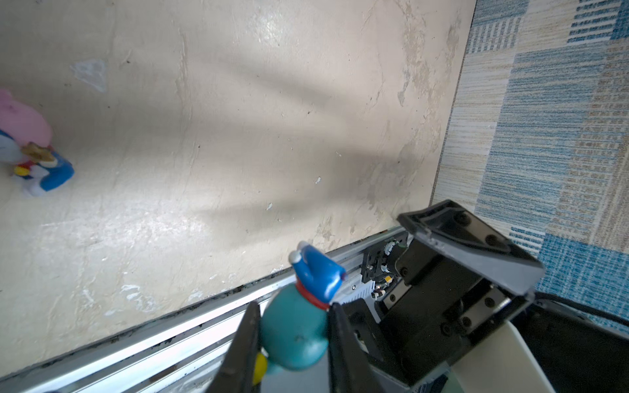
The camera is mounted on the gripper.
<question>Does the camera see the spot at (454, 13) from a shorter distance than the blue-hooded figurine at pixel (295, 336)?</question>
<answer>no</answer>
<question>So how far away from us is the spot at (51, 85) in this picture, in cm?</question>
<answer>about 12 centimetres</answer>
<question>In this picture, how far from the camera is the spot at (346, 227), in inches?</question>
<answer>about 15 inches</answer>
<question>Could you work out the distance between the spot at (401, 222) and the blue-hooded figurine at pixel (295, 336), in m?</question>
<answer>about 0.08 metres</answer>
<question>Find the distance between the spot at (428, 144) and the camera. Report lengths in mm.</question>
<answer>about 552 millimetres</answer>
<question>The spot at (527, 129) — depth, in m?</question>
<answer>about 0.55 metres</answer>
